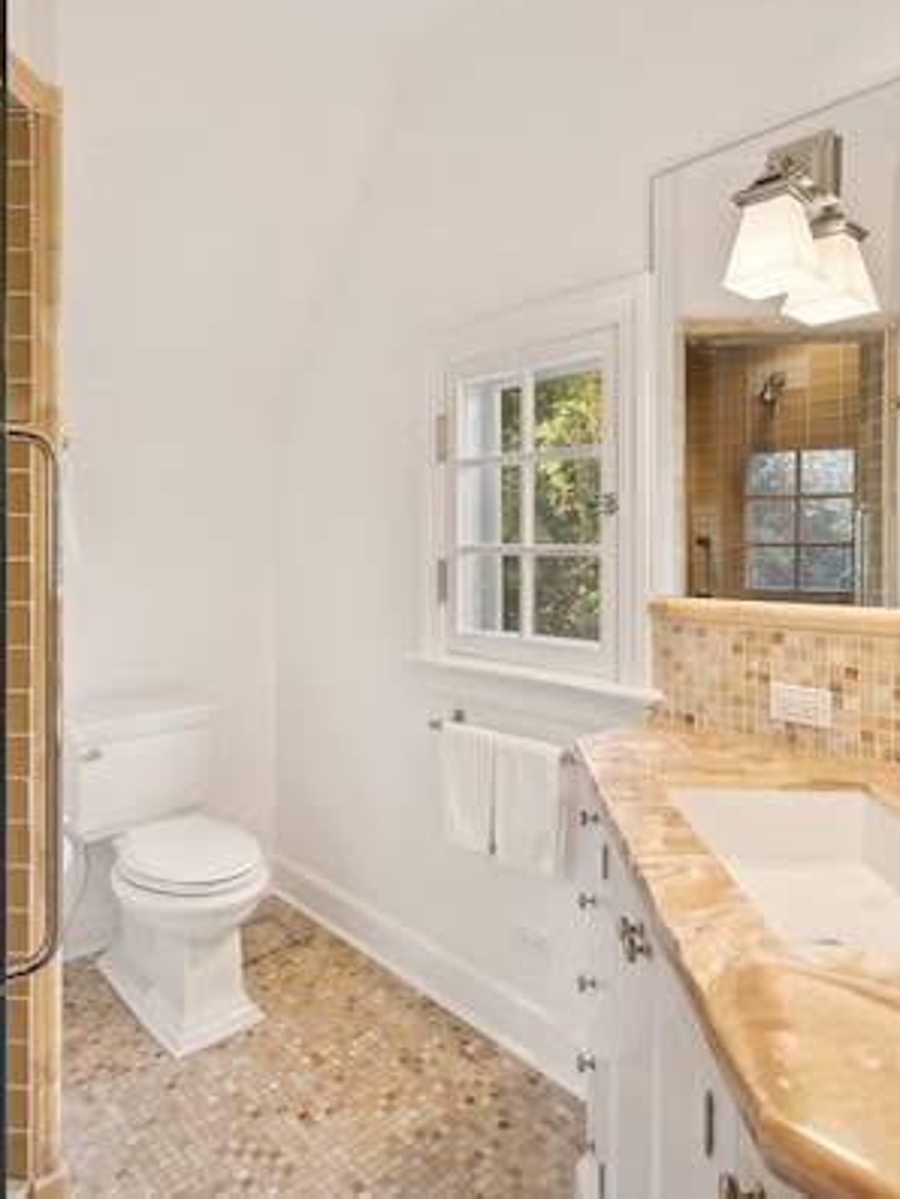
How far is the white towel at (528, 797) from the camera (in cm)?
192.1
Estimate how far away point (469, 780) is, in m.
2.052
